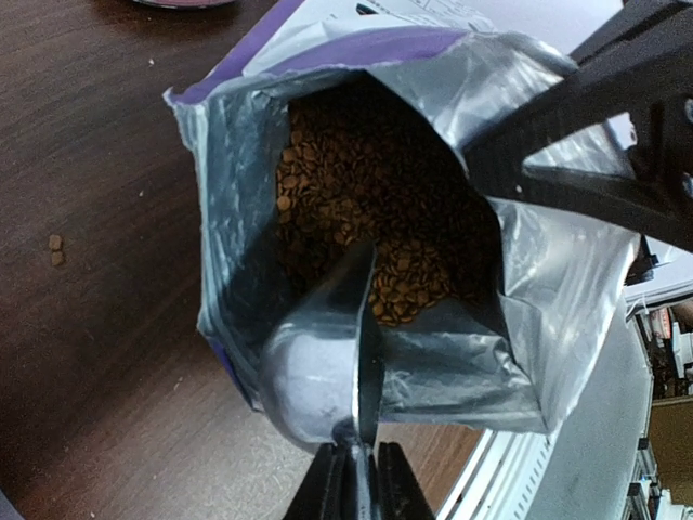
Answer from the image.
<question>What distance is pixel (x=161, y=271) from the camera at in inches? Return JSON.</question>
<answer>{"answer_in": 7.4}</answer>
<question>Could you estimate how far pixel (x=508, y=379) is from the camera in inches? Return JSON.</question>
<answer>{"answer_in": 5.9}</answer>
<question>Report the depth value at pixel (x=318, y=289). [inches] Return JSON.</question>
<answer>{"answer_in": 4.6}</answer>
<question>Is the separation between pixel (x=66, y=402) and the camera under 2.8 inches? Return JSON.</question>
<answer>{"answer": false}</answer>
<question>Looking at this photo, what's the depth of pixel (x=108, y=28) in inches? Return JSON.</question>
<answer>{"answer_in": 7.7}</answer>
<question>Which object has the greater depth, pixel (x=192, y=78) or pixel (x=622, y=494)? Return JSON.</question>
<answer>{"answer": "pixel (x=622, y=494)"}</answer>
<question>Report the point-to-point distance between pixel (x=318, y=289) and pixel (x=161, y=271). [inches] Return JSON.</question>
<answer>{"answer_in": 4.8}</answer>
